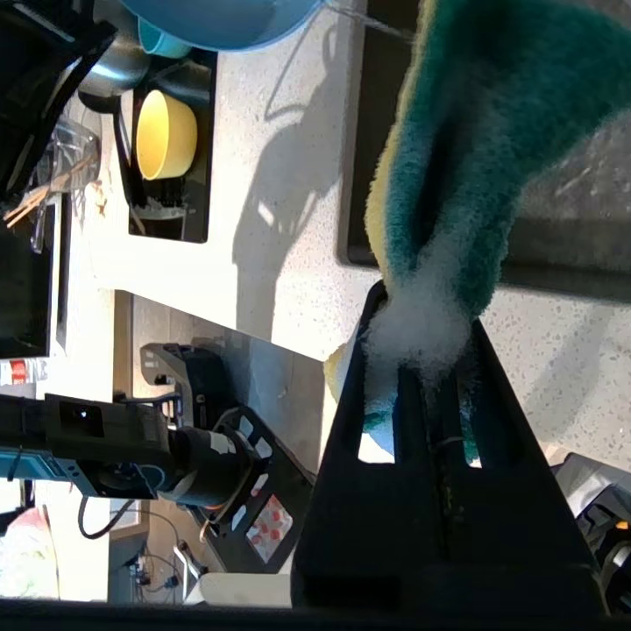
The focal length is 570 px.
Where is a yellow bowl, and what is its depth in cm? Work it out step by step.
Pixel: (163, 145)
Opposite edges: (162, 178), (171, 98)
Span in the image = sqrt((171 - 162)^2 + (178 - 98)^2) = 81 px
Physical span ≈ 10.8 cm
Depth = focal length * physical span / span in the image = 570 * 10.8 / 81 = 76.0 cm
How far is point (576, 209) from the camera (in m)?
0.593
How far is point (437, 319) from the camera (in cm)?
10.5
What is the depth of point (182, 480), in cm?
63.5
